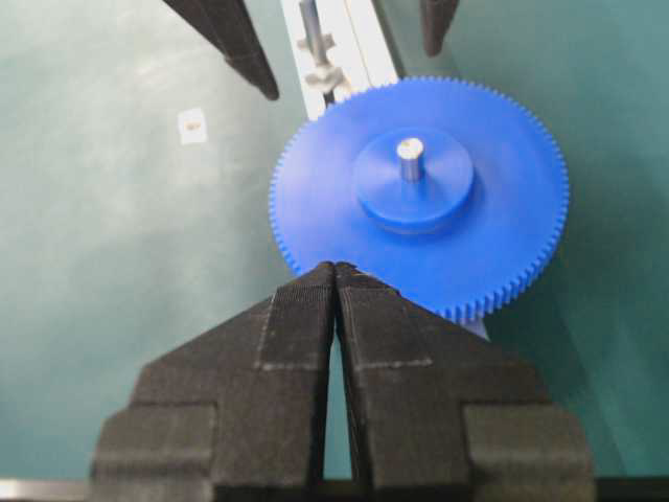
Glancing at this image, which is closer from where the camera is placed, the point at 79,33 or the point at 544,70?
the point at 544,70

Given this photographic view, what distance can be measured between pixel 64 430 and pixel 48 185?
0.563 feet

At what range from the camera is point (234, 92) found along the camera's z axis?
46.1 cm

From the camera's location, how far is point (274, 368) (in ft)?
0.32

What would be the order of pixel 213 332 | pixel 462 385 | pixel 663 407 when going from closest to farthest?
pixel 462 385 → pixel 213 332 → pixel 663 407

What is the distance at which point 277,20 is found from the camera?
1.614ft

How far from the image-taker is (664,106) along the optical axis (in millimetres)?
399

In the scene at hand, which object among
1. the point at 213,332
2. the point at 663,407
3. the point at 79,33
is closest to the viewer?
the point at 213,332

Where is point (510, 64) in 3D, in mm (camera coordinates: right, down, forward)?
(115, -126, 435)

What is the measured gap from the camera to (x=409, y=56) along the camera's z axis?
17.80 inches

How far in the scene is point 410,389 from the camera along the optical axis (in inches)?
3.46

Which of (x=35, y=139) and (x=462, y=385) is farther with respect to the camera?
(x=35, y=139)

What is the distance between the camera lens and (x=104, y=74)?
49.3 centimetres

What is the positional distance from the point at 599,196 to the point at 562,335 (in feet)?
0.29

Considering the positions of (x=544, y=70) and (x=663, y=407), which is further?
(x=544, y=70)

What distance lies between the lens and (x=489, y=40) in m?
0.45

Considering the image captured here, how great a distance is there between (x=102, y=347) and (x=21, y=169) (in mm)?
158

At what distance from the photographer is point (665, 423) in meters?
0.31

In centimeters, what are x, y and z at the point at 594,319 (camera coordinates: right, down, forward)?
(13.2, 2.9, 33.9)

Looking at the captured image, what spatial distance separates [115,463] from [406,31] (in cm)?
43.3

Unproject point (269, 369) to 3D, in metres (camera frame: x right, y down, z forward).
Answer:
(-0.009, 0.015, 0.096)

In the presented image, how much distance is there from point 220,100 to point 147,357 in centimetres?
18.6
